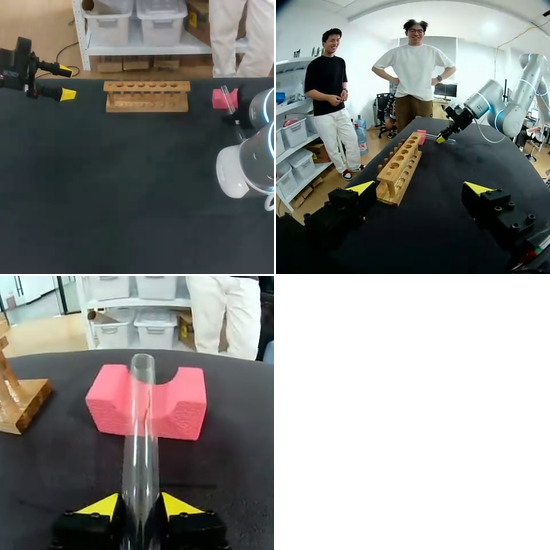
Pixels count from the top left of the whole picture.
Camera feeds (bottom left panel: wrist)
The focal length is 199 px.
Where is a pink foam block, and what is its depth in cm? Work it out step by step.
Position in the image: (181, 404)
Edge pixels: (86, 396), (206, 404)
Size in the image = √((206 - 86)² + (404 - 396)²) = 120 px
Actual size ≈ 8.2 cm
Distance = focal length × actual size / size in the image = 199 × 8.2 / 120 = 13.6 cm
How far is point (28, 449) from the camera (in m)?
0.148
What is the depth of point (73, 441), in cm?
15.3
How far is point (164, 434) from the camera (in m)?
0.150
